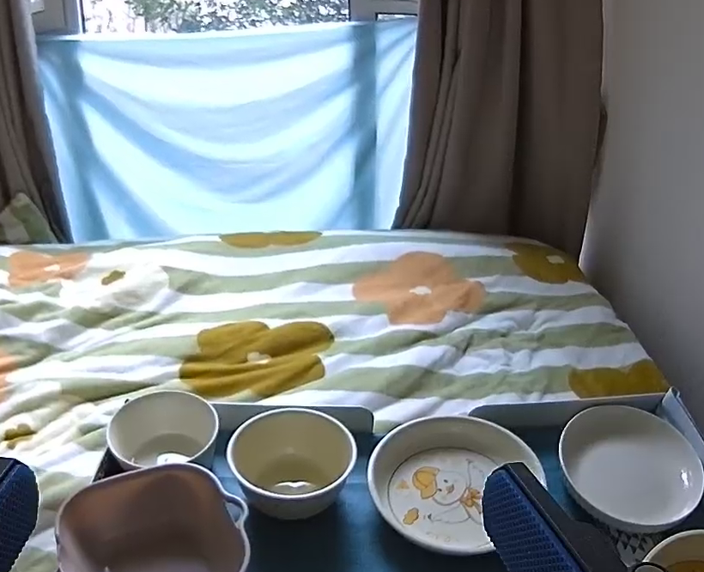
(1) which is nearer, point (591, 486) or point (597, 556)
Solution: point (597, 556)
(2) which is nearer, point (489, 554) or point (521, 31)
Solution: point (489, 554)
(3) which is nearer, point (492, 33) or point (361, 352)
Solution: point (361, 352)
